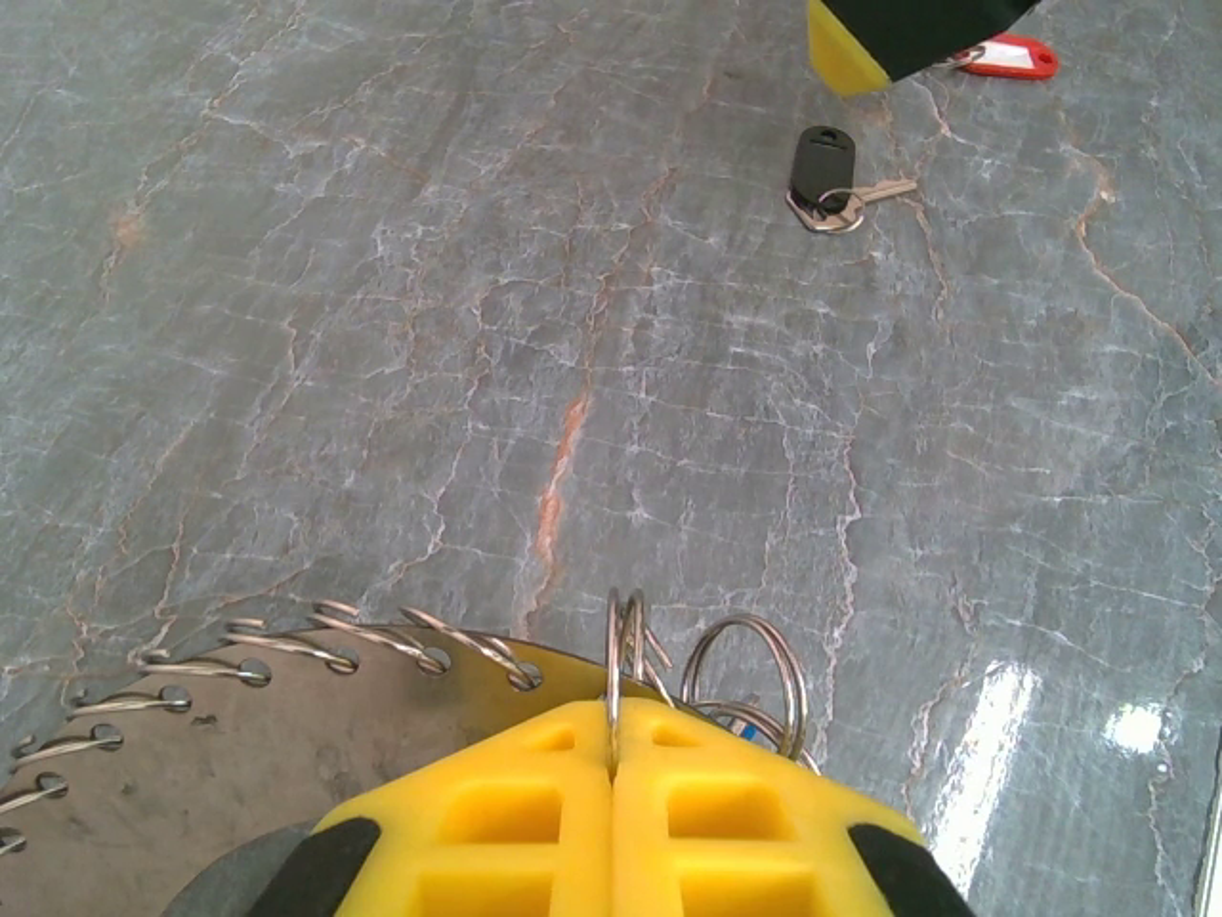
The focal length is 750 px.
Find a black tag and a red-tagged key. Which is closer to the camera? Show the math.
Black tag: pixel (825, 157), depth: about 28.1 cm
Red-tagged key: pixel (1007, 56), depth: about 32.6 cm
Depths: 28.1 < 32.6
Closer to the camera: black tag
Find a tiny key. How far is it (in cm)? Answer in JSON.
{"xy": [850, 218], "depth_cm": 27.6}
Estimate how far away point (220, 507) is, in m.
0.205
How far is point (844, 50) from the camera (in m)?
0.222
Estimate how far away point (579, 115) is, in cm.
29.5
